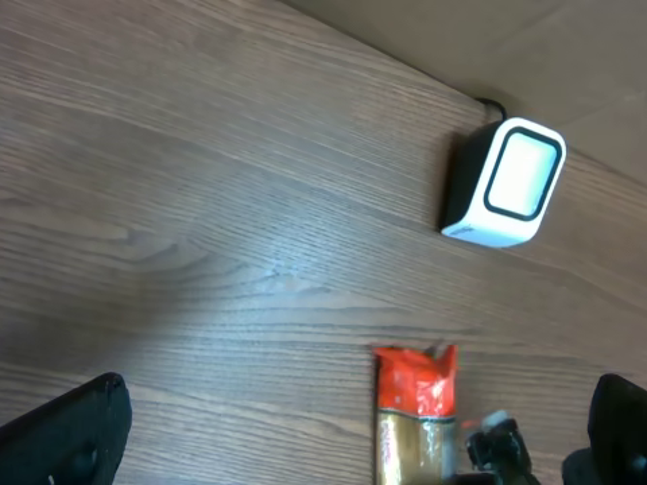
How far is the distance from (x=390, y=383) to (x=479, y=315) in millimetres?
134

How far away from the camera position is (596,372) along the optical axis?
541mm

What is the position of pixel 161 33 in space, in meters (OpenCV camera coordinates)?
(-0.144, -0.186, 0.397)

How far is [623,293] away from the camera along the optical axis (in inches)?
22.13

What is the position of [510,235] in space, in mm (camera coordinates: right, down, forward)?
(191, -7, 435)

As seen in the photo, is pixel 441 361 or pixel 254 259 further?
pixel 441 361

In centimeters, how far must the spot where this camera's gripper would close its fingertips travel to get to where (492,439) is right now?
31.4

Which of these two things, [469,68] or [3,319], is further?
[469,68]

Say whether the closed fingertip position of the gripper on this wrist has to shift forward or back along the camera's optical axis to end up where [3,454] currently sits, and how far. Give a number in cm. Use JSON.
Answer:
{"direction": "back", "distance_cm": 2.7}

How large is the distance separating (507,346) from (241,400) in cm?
30.5

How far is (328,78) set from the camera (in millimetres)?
444

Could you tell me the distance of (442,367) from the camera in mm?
455

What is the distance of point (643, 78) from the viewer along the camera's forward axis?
1.270 feet

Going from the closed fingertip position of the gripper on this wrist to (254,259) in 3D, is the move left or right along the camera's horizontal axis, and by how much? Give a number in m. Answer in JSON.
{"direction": "left", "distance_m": 0.069}

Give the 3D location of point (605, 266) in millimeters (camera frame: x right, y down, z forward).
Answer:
(375, 31, 554)

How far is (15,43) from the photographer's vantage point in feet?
1.190

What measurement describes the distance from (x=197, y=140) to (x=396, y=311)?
0.257 meters

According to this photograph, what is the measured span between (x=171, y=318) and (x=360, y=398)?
7.80 inches

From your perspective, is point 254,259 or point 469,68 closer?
point 254,259

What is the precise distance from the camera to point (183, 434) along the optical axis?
0.387 m

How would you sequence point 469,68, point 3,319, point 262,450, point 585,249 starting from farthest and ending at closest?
point 585,249 → point 469,68 → point 262,450 → point 3,319

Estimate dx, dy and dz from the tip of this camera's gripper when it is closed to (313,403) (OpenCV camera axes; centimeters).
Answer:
(-1.5, 12.2, 32.9)

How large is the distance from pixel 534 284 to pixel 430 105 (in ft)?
0.813

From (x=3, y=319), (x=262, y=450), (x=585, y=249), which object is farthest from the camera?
(x=585, y=249)

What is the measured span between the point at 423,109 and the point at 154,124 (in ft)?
0.904

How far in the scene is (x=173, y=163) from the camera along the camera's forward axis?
39.5cm

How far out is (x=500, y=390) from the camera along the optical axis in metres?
0.492
